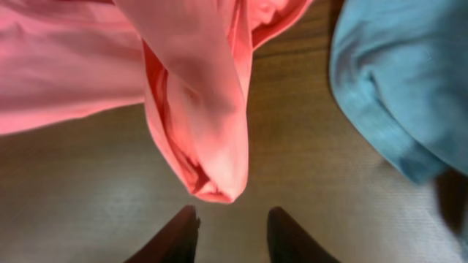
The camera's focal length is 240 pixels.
* **gap fingertips the pink cloth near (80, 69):** 0.219m.
* **fingertip plane to the pale grey-blue garment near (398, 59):** 0.080m.
* **the pale grey-blue garment sideways correction:** Right by 0.103m.
* **Hand cam up/down from the tool axis for the pale grey-blue garment:** Up.
